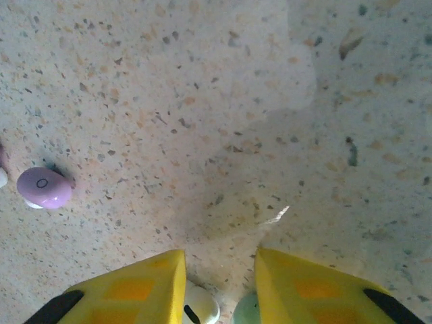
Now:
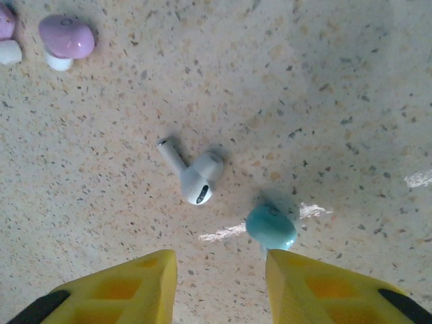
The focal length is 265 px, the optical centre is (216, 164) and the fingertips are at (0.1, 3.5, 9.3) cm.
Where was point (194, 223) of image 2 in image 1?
out of view
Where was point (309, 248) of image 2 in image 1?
out of view
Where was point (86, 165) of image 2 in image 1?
[71, 271]
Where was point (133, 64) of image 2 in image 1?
[108, 212]
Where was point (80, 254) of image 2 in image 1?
out of view
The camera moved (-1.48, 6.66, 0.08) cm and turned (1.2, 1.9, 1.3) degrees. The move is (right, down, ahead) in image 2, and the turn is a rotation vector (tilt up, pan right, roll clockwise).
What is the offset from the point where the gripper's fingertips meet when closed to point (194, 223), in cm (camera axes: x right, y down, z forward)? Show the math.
Same point in image 1: out of view, so can't triangulate
Estimated depth ≈ 13.5 cm
Right of the camera = (x - centre x) * depth / focal length = (194 - 216) * 13.5 / 265 = -1.1 cm
Down from the camera = (y - centre y) * depth / focal length = (223 - 164) * 13.5 / 265 = 3.0 cm
Offset = (right, down, depth) - fingertips = (-1.1, 3.0, 13.5) - (0.1, 3.5, 9.3) = (-1.2, -0.5, 4.2) cm
Between the fingers? no
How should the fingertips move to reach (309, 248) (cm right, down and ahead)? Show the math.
Same point in image 1: out of view, so can't triangulate
Estimated depth ≈ 11.6 cm
Right of the camera = (x - centre x) * depth / focal length = (309 - 216) * 11.6 / 265 = 4.1 cm
Down from the camera = (y - centre y) * depth / focal length = (248 - 164) * 11.6 / 265 = 3.7 cm
Offset = (right, down, depth) - fingertips = (4.1, 3.7, 11.6) - (0.1, 3.5, 9.3) = (4.0, 0.2, 2.3) cm
Between the fingers? no
